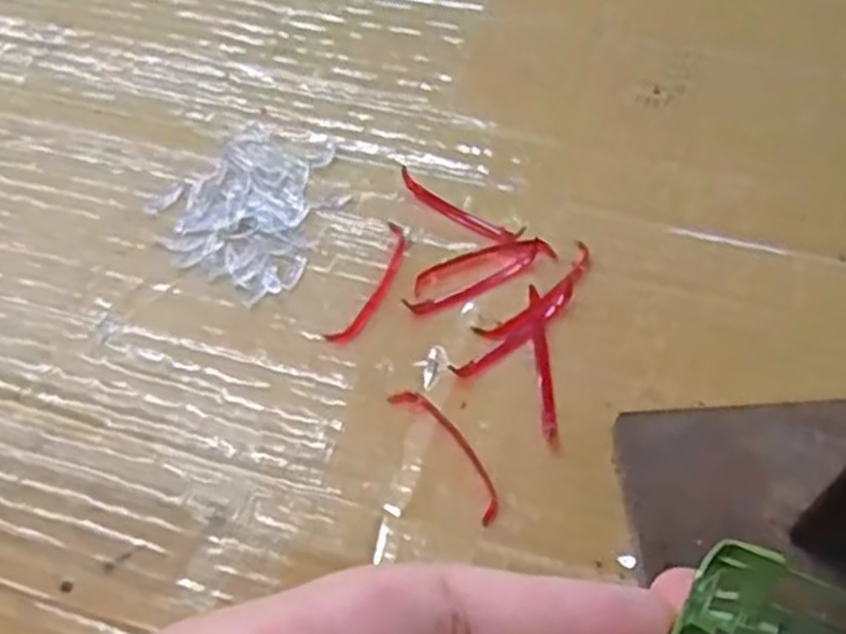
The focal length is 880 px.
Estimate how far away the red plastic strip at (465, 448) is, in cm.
24.3
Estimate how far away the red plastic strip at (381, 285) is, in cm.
26.9
